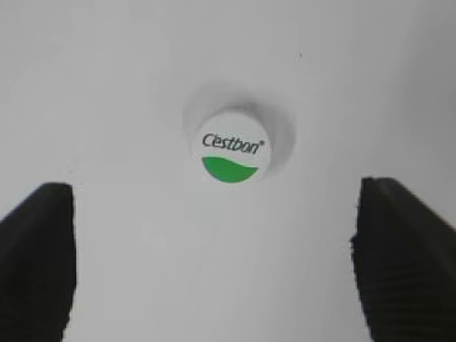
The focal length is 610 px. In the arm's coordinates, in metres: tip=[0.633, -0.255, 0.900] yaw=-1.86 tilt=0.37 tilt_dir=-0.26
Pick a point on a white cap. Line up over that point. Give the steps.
White cap: at (231, 150)
Spot straight below the gripper: (218, 154)
Error right in the image: about 0.005 m
Error up in the image: about 0.001 m
Image right, in the arm's axes = (cos(yaw), sin(yaw)) = (cos(-1.86), sin(-1.86)) = (-0.285, -0.958)
Image up, in the arm's axes = (-sin(yaw), cos(yaw)) = (0.958, -0.285)
Move = error right * image right + error up * image up = 0.005 * (-0.285, -0.958) + 0.001 * (0.958, -0.285) = (0.000, -0.005) m
New position = tip + move = (0.633, -0.255) + (0.000, -0.005) = (0.633, -0.260) m
Distance to move = sqrt(0.000^2 + (-0.005)^2) = 0.005 m
Lined up before the move (within 0.02 m)? 0.005 < 0.02, so yes
